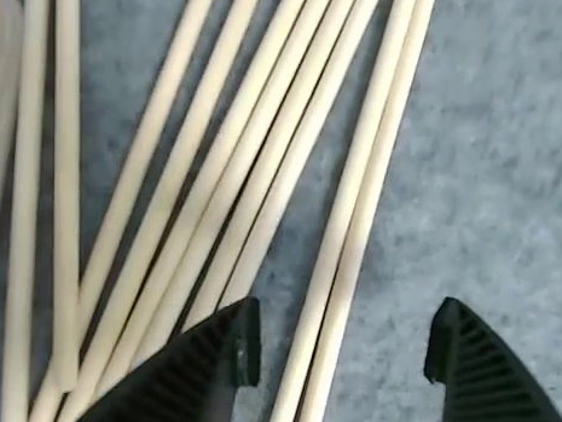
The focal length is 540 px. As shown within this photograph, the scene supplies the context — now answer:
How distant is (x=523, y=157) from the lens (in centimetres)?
15.1

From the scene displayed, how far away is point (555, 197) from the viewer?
151mm

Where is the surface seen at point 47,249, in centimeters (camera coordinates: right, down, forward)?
(-6.2, 1.0, 14.9)

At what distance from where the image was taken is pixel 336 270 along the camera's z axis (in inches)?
5.87

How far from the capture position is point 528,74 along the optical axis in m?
0.15

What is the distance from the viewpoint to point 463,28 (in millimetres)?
154

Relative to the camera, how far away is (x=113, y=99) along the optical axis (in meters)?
0.15

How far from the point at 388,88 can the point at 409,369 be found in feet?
0.25

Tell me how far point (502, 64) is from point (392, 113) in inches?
1.40

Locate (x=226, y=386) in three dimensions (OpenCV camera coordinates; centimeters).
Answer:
(-1.1, 3.4, 10.7)

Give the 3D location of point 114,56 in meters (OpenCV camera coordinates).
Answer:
(-0.046, -0.042, 0.152)

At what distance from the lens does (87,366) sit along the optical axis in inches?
5.64

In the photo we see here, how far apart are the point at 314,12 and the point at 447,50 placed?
0.04m

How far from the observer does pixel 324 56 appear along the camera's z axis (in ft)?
0.50

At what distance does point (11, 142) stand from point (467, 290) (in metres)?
0.13

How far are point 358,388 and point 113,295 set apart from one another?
7.0cm

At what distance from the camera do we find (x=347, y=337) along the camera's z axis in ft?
0.48

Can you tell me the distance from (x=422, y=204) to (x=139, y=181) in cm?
7.8
